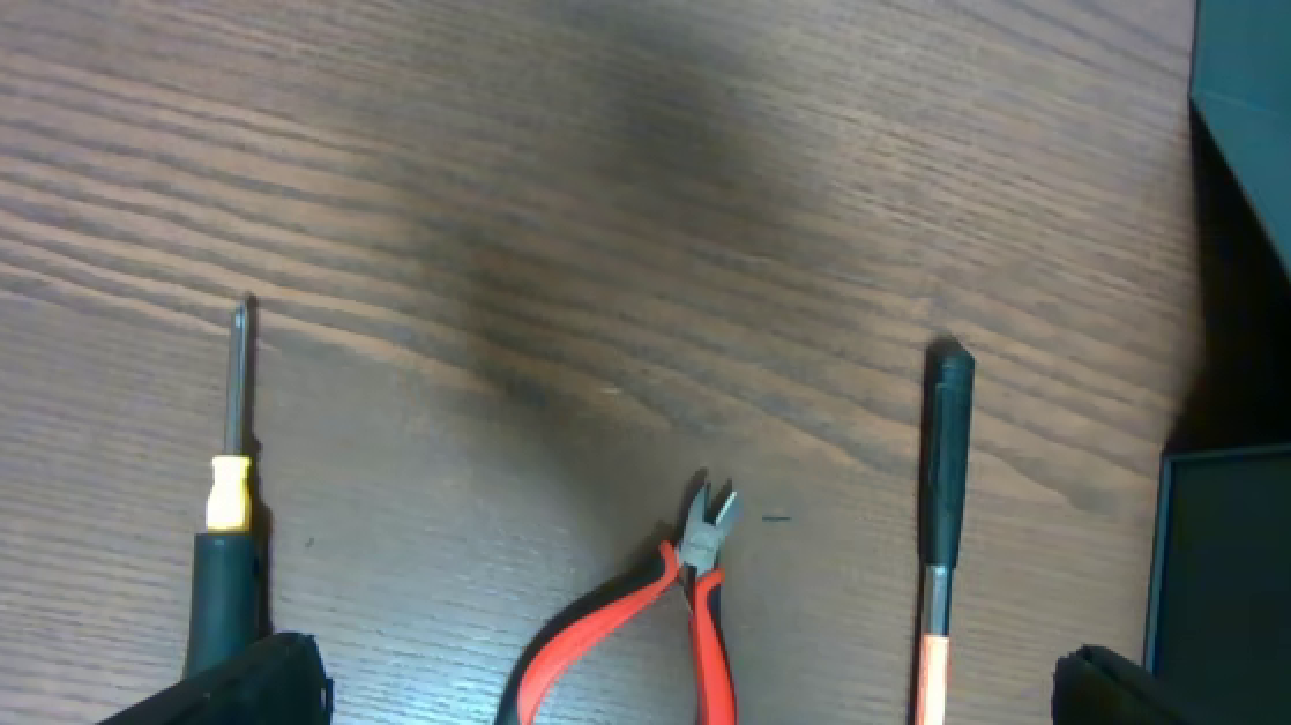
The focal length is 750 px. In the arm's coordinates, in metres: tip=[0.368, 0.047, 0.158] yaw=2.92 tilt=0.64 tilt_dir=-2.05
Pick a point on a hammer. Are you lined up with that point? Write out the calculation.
Hammer: at (938, 576)
Going straight down, the gripper lands at: (597, 587)
Error right in the picture ~ 0.123 m
Error up in the picture ~ 0.004 m
Picture right, in the arm's axes = (cos(yaw), sin(yaw)) = (cos(2.92), sin(2.92)) = (-0.976, 0.220)
Picture up, in the arm's axes = (-sin(yaw), cos(yaw)) = (-0.220, -0.976)
Move = error right * picture right + error up * picture up = 0.123 * (-0.976, 0.220) + 0.004 * (-0.220, -0.976) = (-0.121, 0.023) m
Goal = tip + move = (0.368, 0.047) + (-0.121, 0.023) = (0.247, 0.070) m
Distance to move = sqrt((-0.121)**2 + 0.023**2) = 0.123 m
Lined up (within 0.02 m)? 0.123 >= 0.02, so no
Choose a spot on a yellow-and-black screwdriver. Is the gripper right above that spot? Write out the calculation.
Yellow-and-black screwdriver: at (225, 520)
Going straight down, the gripper lands at: (597, 587)
Error right in the picture ~ -0.115 m
Error up in the picture ~ 0.020 m
Picture right, in the arm's axes = (cos(yaw), sin(yaw)) = (cos(2.92), sin(2.92)) = (-0.976, 0.220)
Picture up, in the arm's axes = (-sin(yaw), cos(yaw)) = (-0.220, -0.976)
Move = error right * picture right + error up * picture up = -0.115 * (-0.976, 0.220) + 0.020 * (-0.220, -0.976) = (0.108, -0.045) m
Goal = tip + move = (0.368, 0.047) + (0.108, -0.045) = (0.476, 0.002) m
Distance to move = sqrt(0.108**2 + (-0.045)**2) = 0.117 m
Lined up (within 0.02 m)? 0.117 >= 0.02, so no
